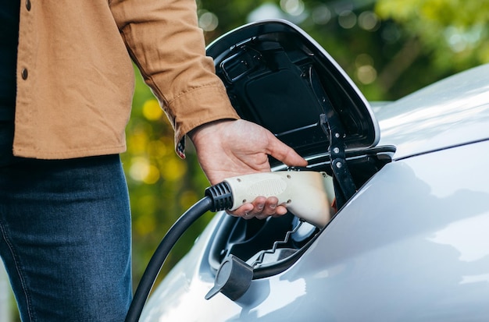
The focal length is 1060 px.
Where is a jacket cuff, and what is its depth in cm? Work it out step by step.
Location: (198, 111)
Edge pixels: (173, 128), (226, 93)
Span in pixels = √((226 − 173)² + (128 − 93)²) = 64 px
Physical span ≈ 10.2 cm
Distance = focal length × physical span / span in pixels = 1060 × 10.2 / 64 = 168.9 cm
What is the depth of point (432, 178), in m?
1.543
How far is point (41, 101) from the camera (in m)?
1.616
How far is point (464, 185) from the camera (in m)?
1.513
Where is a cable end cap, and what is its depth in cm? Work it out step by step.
Location: (232, 278)
Edge pixels: (209, 299), (245, 263)
Span in pixels = √((245 − 209)² + (299 − 263)²) = 51 px
Physical span ≈ 7.9 cm
Distance = focal length × physical span / span in pixels = 1060 × 7.9 / 51 = 164.2 cm
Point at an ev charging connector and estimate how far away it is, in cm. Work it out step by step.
Location: (287, 192)
Edge pixels: (224, 181), (330, 199)
Span in pixels = √((330 − 224)² + (199 − 181)²) = 108 px
Physical span ≈ 17.7 cm
Distance = focal length × physical span / span in pixels = 1060 × 17.7 / 108 = 173.7 cm
